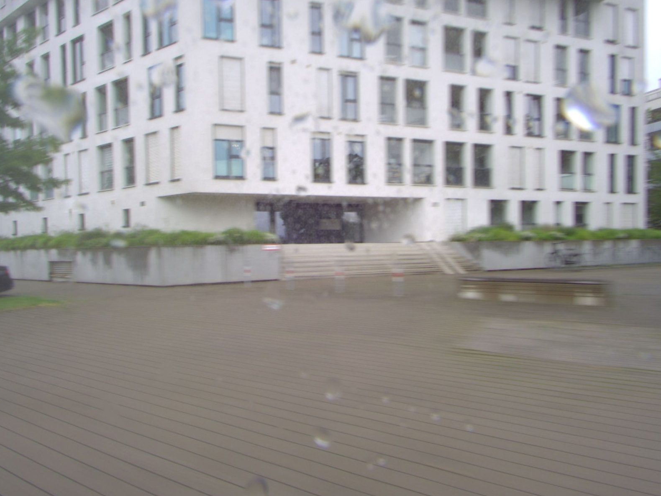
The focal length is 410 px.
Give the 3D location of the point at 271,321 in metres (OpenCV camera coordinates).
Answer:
(-1.17, 1.40, 8.02)

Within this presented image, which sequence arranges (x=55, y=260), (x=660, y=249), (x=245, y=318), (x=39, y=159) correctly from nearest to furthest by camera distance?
(x=245, y=318), (x=39, y=159), (x=55, y=260), (x=660, y=249)

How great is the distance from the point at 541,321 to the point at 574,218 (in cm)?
2051

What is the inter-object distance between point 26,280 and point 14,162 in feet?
40.4

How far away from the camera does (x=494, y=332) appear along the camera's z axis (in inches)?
269

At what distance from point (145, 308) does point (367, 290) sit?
626 centimetres

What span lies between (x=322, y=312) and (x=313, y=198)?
1323cm

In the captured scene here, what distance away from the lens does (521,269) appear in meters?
19.7

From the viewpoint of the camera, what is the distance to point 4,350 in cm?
621

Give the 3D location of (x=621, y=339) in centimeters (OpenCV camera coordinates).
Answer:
(434, 132, 633)

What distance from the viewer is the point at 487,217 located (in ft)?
74.8

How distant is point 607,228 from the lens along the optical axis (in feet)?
77.7

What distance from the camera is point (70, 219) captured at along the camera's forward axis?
2250 cm

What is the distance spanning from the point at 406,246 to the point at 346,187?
396 cm

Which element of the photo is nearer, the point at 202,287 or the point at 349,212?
the point at 202,287

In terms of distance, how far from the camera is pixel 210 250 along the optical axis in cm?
1470

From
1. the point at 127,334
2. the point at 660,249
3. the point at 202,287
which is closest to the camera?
the point at 127,334

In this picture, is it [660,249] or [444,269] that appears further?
[660,249]

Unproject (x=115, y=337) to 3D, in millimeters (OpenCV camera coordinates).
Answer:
(-3688, 1476, 6840)

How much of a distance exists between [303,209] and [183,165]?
10.4 metres

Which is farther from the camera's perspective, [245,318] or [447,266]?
[447,266]

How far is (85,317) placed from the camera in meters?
8.96

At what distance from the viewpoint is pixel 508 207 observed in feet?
77.3
